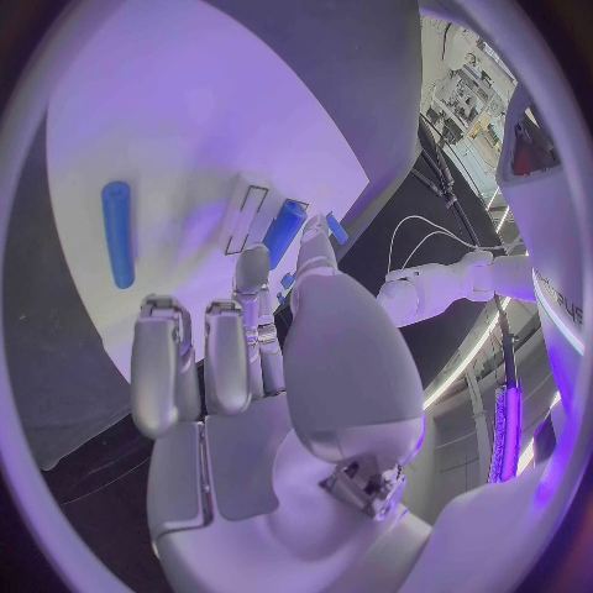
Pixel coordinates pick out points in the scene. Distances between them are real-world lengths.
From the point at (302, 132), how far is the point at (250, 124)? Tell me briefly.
approx 1.9 inches
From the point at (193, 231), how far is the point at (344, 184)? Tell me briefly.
approx 8.3 inches
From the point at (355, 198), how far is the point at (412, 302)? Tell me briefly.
approx 8.9 inches
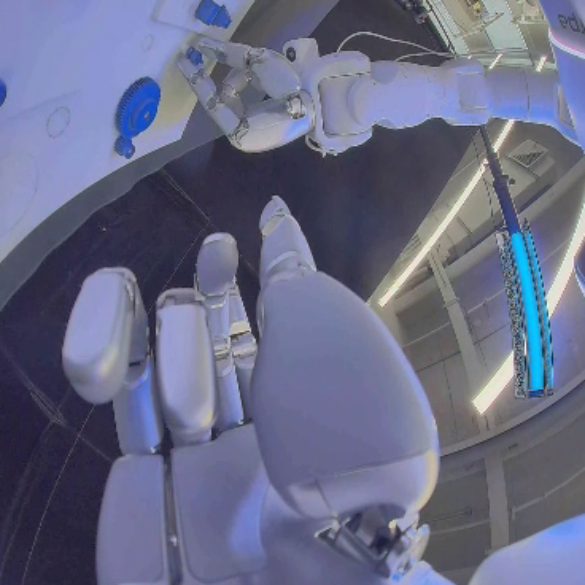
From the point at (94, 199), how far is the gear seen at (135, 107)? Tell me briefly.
approx 4.7 inches
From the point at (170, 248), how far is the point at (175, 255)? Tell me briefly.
approx 0.9 inches
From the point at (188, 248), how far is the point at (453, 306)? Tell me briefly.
approx 95.5 inches
